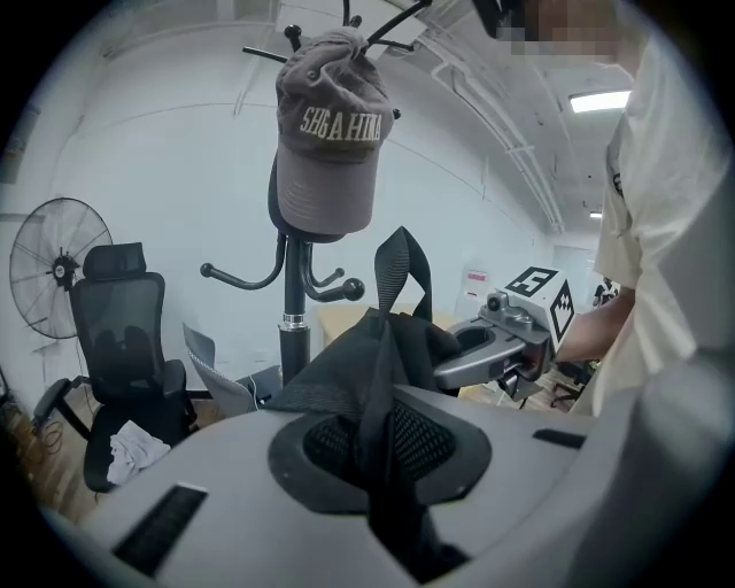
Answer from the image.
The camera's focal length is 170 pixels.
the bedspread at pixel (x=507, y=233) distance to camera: can't see any bedspread
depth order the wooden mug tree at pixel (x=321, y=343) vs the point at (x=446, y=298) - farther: not found
